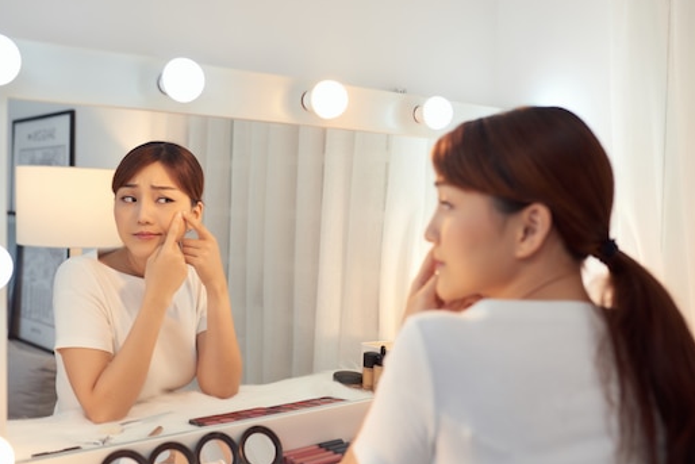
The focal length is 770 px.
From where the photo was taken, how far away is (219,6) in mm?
1505

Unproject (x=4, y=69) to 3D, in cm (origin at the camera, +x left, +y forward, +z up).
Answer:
(52, 117, 25)

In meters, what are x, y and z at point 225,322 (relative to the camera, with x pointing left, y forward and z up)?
(0.23, 1.44, -0.17)

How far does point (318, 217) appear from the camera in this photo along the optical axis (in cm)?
160

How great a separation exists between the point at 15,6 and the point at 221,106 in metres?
0.38

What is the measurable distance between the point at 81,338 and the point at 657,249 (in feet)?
3.87

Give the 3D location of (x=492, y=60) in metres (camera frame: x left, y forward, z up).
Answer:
(-0.38, 2.03, 0.45)

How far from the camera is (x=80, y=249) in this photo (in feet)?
4.18

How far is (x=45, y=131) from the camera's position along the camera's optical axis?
1.22 meters

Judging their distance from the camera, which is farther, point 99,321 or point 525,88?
point 525,88

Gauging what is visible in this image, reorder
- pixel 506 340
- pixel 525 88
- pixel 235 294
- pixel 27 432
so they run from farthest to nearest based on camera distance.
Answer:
pixel 525 88 → pixel 235 294 → pixel 27 432 → pixel 506 340

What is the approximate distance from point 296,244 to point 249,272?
133 mm

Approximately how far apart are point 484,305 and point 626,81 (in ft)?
3.51

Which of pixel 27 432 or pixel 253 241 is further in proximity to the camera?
pixel 253 241

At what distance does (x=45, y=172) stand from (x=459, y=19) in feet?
3.69

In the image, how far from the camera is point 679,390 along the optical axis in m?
0.84

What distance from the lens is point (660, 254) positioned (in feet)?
5.46

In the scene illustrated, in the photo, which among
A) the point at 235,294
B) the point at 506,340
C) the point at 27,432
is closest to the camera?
the point at 506,340

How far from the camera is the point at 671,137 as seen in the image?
1.66 meters

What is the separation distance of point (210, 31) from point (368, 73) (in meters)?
0.40

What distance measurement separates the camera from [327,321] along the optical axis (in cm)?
162

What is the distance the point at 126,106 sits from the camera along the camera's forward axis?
51.8 inches

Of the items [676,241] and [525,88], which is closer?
[676,241]
